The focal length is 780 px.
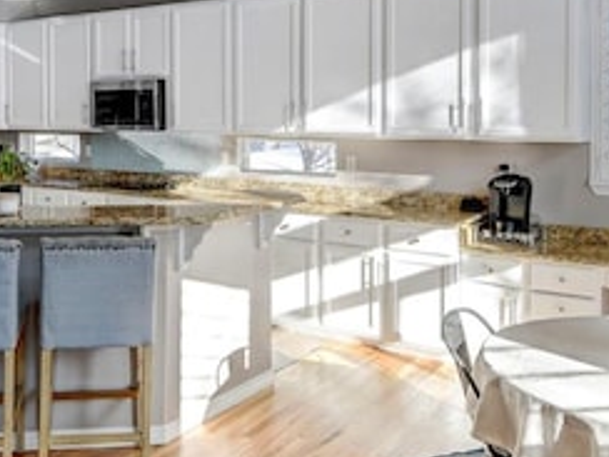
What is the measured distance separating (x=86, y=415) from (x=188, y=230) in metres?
0.97

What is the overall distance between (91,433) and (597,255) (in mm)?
2953

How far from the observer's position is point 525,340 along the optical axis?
116 inches

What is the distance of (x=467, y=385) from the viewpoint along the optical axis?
2.85m

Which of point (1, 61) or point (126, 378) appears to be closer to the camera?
point (126, 378)

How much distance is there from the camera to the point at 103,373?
3.60 meters

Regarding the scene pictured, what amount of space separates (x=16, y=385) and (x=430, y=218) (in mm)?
2894

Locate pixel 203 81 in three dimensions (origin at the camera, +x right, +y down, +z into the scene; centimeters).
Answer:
(-79, -115, 593)

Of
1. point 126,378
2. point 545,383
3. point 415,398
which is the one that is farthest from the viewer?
point 415,398

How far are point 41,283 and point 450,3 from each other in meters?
3.08

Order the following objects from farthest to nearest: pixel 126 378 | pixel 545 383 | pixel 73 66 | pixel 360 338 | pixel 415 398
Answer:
pixel 73 66 > pixel 360 338 > pixel 415 398 > pixel 126 378 > pixel 545 383

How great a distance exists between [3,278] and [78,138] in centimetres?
444

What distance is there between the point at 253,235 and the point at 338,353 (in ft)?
4.54

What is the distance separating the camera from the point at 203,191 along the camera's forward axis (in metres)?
6.39

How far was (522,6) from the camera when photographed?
475 cm

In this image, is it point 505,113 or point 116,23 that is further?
point 116,23

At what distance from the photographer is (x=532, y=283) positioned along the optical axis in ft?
15.4

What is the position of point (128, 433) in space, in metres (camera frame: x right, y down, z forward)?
(-0.78, 0.89, 3.46)

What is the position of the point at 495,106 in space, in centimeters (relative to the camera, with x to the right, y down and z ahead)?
(113, -76, 491)

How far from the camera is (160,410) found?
3769 millimetres

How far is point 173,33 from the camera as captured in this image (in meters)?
6.04

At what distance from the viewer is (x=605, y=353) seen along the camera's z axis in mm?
2848
